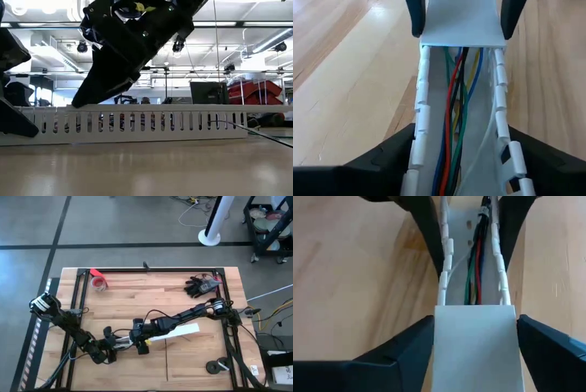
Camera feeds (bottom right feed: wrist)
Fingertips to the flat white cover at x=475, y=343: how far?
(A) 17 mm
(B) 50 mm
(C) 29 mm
(A) 17 mm
